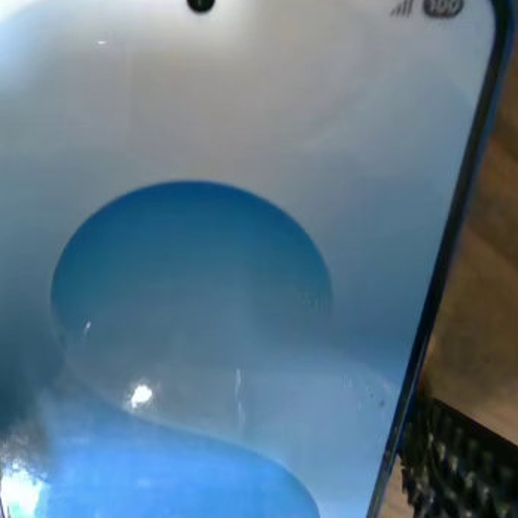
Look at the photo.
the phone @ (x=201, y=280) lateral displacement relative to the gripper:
0.3 cm right.
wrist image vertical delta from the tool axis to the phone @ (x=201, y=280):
3.6 cm up.
